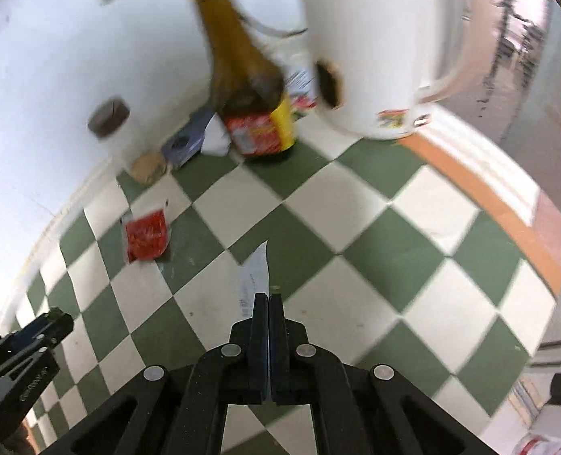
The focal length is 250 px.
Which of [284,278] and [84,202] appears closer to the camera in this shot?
[284,278]

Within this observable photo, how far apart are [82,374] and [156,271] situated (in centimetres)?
18.0

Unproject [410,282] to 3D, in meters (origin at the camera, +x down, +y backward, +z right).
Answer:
(0.043, -0.183, 0.107)

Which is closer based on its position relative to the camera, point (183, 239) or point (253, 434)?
point (253, 434)

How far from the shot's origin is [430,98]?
189 millimetres

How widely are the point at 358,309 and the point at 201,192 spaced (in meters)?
0.20

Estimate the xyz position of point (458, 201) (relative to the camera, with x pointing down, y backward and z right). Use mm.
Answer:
(-27, -196, 172)

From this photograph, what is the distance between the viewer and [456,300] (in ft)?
0.54

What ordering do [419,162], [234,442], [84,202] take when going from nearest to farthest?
1. [234,442]
2. [419,162]
3. [84,202]

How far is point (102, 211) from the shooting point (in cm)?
30.0

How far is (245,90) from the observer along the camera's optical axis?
190 millimetres

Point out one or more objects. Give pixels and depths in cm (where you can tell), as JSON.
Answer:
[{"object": "white appliance", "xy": [374, 48], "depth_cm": 14.9}, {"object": "white printed sachet", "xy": [255, 282]}, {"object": "brown sauce bottle", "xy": [253, 104], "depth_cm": 20.1}, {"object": "red sachet", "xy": [147, 235]}, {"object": "orange strip", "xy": [487, 205]}]

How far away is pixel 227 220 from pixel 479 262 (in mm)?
247

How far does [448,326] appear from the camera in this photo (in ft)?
0.52

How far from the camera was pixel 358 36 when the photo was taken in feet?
0.47

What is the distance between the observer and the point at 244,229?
0.24 m

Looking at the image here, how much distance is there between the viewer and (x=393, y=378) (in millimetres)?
62

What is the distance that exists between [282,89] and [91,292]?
321mm
